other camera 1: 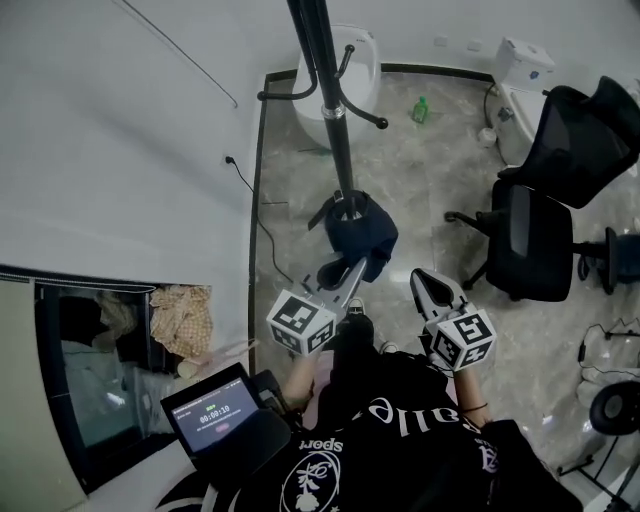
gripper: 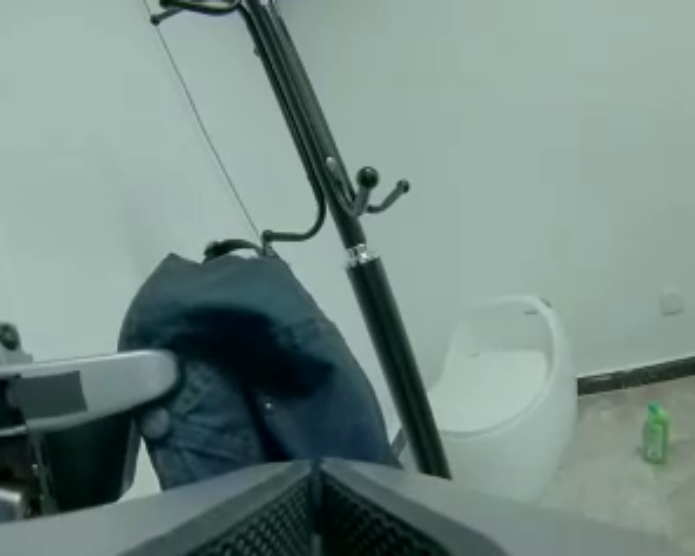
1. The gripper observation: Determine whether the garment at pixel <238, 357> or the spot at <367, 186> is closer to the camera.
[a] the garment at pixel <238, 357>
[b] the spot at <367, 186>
a
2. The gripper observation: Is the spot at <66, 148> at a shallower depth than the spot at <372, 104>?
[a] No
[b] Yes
b
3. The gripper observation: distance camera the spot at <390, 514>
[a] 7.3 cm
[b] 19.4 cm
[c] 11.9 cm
a
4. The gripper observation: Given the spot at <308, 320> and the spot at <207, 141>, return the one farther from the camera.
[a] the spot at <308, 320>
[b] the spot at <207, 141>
b
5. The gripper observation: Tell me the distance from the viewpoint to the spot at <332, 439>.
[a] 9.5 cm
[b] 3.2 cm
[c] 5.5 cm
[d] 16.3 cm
d
